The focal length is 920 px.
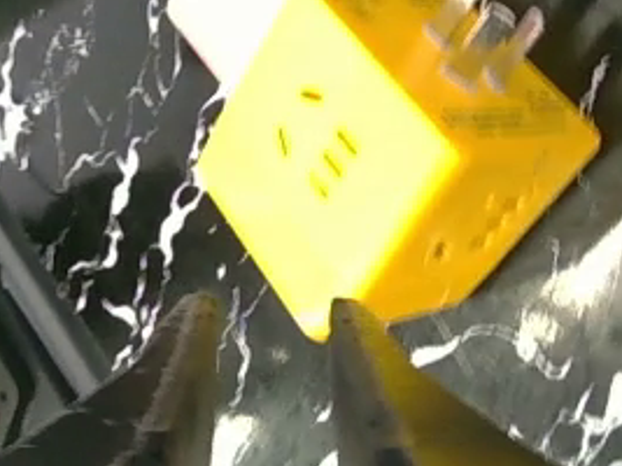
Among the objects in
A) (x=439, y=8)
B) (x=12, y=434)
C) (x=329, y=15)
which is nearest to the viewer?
(x=329, y=15)

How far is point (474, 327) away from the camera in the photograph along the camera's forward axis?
0.246 metres

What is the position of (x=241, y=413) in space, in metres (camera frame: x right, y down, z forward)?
(-0.024, 0.062, 0.319)

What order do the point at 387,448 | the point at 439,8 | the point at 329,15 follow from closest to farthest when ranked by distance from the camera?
the point at 387,448
the point at 329,15
the point at 439,8

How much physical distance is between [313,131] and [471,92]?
3.5 centimetres

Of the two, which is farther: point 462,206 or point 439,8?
point 439,8

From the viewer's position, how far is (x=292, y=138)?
0.202m

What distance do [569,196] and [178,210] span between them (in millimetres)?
156

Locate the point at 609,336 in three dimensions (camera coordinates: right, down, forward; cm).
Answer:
(7.0, 2.4, 21.9)

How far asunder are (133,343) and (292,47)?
0.196 meters

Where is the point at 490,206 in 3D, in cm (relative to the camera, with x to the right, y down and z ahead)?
(3.9, -0.6, 20.0)

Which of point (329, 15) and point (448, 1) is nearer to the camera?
point (329, 15)

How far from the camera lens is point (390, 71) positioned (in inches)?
7.17

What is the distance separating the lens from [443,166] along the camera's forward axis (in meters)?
0.176

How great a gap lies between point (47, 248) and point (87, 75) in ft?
0.275

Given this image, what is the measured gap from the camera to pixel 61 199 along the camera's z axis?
1.280 ft

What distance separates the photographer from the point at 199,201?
32.3cm

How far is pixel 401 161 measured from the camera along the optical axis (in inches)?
7.14

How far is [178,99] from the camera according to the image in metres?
0.325

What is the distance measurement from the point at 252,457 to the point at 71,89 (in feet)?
0.555

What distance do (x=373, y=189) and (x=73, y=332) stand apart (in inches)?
9.62

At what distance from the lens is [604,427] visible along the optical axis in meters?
0.223

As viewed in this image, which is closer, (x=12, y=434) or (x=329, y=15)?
(x=329, y=15)
